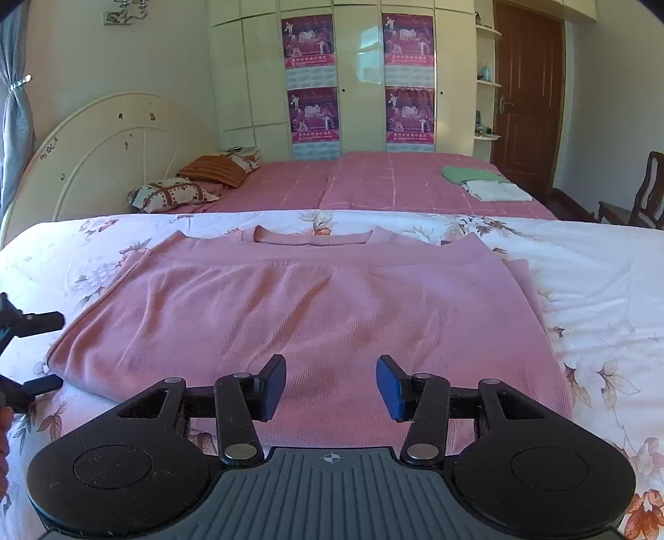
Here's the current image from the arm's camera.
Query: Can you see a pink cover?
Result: Yep
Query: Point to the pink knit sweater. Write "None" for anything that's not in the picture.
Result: (307, 307)
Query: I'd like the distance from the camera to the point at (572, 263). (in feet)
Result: 1.1
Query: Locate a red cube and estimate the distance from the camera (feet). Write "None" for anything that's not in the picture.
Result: None
